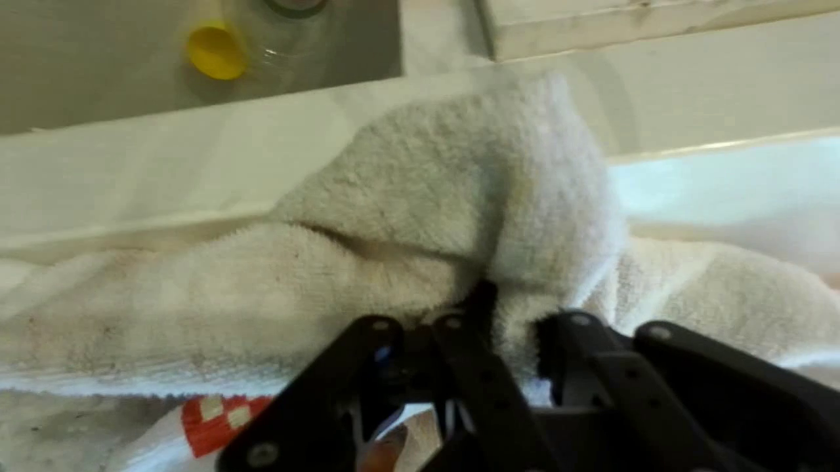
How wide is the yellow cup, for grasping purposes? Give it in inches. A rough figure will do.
2
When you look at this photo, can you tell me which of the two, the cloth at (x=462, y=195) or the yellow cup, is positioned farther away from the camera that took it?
yellow cup
